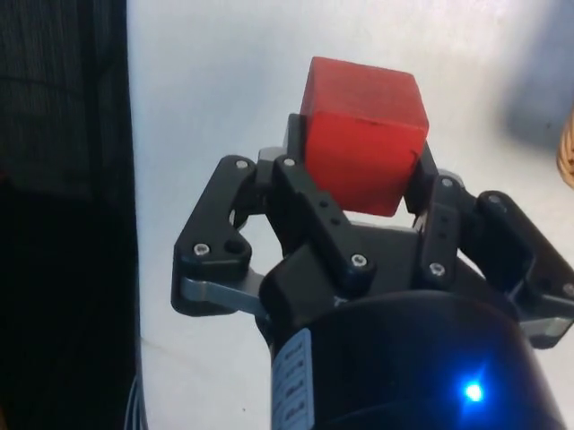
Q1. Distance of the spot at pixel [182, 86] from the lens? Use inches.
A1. 15.3 in

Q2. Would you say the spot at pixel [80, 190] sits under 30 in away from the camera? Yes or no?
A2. no

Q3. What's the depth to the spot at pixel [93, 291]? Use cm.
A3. 127.2 cm

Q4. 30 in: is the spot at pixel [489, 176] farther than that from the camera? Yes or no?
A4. no

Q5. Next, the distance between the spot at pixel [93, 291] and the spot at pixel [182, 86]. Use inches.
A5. 39.1 in

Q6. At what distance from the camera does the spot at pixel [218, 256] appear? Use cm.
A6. 14.3 cm

